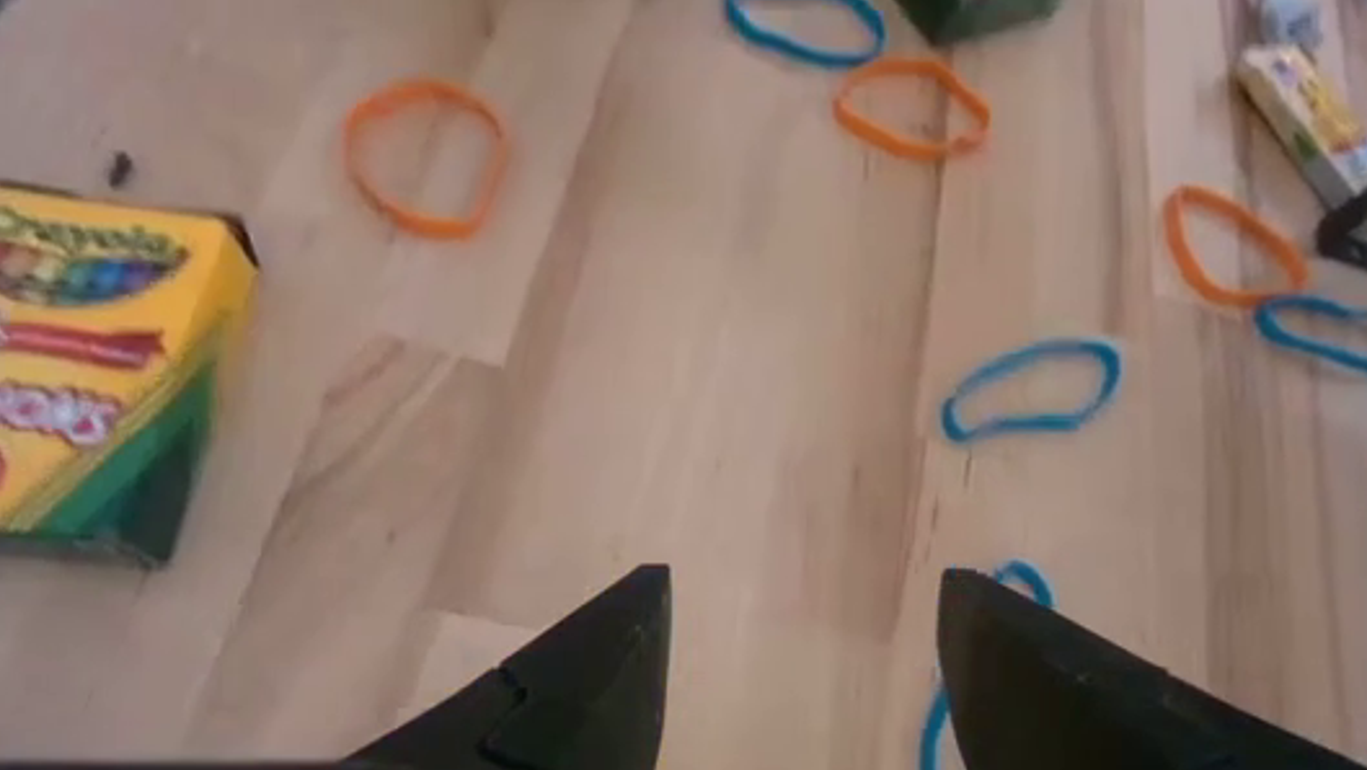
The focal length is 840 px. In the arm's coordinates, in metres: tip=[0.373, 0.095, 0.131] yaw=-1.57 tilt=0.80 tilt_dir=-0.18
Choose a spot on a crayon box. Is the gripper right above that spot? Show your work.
Crayon box: at (86, 293)
Spot straight below the gripper: (689, 720)
Offset right in the picture ≈ -0.171 m
Offset up in the picture ≈ 0.101 m
Picture right, in the arm's axes = (cos(yaw), sin(yaw)) = (cos(-1.57), sin(-1.57)) = (0.001, -1.000)
Picture up, in the arm's axes = (-sin(yaw), cos(yaw)) = (1.000, 0.001)
Move = offset right · picture right + offset up · picture up = -0.171 · (0.001, -1.000) + 0.101 · (1.000, 0.001) = (0.101, 0.171) m
Goal = tip + move = (0.373, 0.095) + (0.101, 0.171) = (0.474, 0.266) m
Distance to move = √(0.101² + 0.171²) = 0.199 m
Lined up (within 0.02 m)? 0.199 ≥ 0.02, so no
